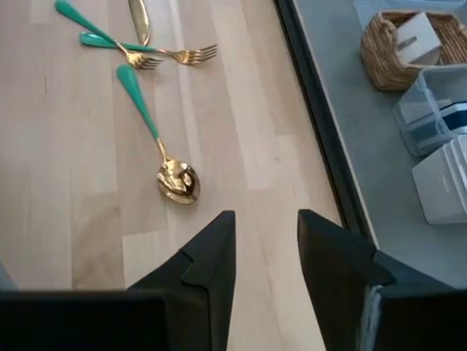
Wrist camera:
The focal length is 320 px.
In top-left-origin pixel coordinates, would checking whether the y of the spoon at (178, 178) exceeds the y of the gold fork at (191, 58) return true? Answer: yes
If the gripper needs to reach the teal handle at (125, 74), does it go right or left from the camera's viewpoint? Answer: left
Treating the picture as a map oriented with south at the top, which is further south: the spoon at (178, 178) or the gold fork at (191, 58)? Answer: the gold fork
